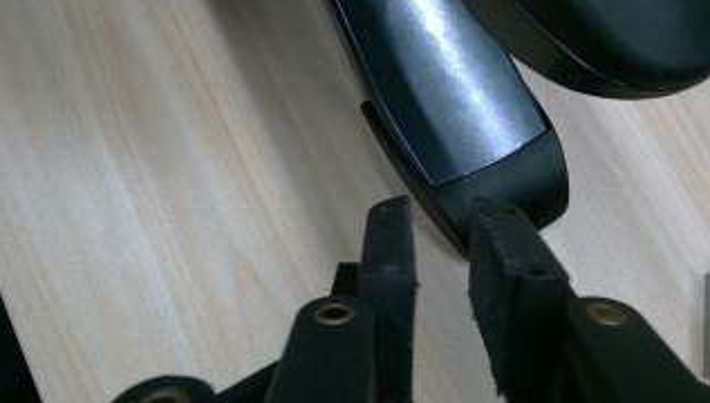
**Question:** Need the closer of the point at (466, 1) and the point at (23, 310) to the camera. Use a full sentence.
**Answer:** Out of the point at (466, 1) and the point at (23, 310), closest to the camera is the point at (466, 1).

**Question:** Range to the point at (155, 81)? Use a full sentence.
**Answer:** Along the camera's viewing axis, the point at (155, 81) is 6.6 in out.

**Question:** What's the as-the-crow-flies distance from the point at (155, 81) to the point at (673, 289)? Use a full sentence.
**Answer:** The Euclidean distance from the point at (155, 81) to the point at (673, 289) measures 7.3 in.

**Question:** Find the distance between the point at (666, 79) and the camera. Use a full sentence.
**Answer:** The point at (666, 79) has a depth from the camera of 2.5 in.

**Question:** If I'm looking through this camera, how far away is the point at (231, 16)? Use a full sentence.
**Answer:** The point at (231, 16) has a depth from the camera of 6.8 in.

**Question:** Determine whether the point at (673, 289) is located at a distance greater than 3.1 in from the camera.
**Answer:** yes

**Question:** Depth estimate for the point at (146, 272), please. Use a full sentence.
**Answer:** The point at (146, 272) has a depth from the camera of 6.1 in.

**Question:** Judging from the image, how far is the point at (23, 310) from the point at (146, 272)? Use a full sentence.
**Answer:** The 3D distance between the point at (23, 310) and the point at (146, 272) comes to 1.4 in.

